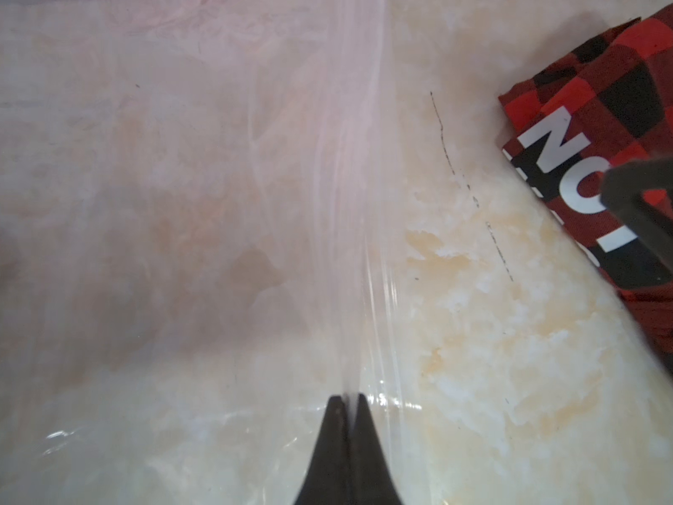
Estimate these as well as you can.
Quick one: depth of pixel <25, 43>? Roughly is fine. Reply in plain English. In this image, the depth of pixel <25, 43> is roughly 182mm.
For this image, determine the depth of pixel <229, 114>. Roughly is fine. Reply in plain English. In this image, the depth of pixel <229, 114> is roughly 191mm.
Estimate the real-world distance between pixel <327, 48> and pixel <25, 43>. Roughly is fine. Reply in plain English. Straight-line distance, pixel <327, 48> to pixel <25, 43>: 193mm.
From where the camera stands, is pixel <454, 171> or pixel <63, 253> closer? Reply in plain English. The nearer to the camera, of pixel <454, 171> and pixel <63, 253>, is pixel <63, 253>.
Which sits closer to the camera, pixel <327, 48> or pixel <492, 411>, in this frame? Reply in plain English. From the camera's viewpoint, the closer of pixel <327, 48> and pixel <492, 411> is pixel <492, 411>.
In this image, is pixel <102, 177> over 89mm away from the camera? Yes or no? Yes
